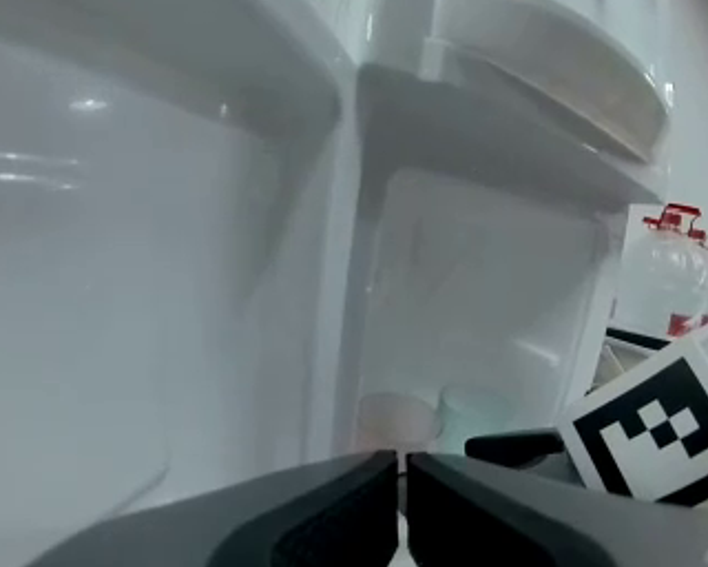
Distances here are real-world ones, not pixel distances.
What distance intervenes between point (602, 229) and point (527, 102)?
18.6cm

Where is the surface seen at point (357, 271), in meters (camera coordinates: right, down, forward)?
(0.002, -0.007, 0.184)

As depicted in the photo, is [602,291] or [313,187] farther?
[602,291]

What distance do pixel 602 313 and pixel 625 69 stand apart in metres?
0.23

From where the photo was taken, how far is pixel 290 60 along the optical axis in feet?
0.32

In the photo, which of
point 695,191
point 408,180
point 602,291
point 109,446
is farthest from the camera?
point 695,191

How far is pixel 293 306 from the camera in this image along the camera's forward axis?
0.14 meters

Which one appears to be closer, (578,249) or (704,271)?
(578,249)

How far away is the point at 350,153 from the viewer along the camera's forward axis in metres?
0.14

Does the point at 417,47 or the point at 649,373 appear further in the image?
the point at 417,47

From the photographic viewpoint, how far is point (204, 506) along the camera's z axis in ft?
0.22

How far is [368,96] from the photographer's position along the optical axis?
141mm

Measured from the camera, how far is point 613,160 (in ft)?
0.60

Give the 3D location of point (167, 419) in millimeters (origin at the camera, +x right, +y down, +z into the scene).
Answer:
(-70, 49, 112)

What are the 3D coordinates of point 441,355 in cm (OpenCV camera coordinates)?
(11.5, 9.6, 42.2)

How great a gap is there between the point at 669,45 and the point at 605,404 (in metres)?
0.36

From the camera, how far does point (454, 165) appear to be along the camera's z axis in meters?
0.19

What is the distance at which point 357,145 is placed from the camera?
14.9 centimetres

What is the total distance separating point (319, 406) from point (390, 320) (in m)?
0.24

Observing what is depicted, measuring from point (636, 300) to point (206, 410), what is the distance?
1.02 metres

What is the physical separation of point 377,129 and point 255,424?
15.5cm

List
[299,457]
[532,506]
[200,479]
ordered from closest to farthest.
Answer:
1. [532,506]
2. [200,479]
3. [299,457]

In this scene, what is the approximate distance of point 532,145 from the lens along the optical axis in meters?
0.18
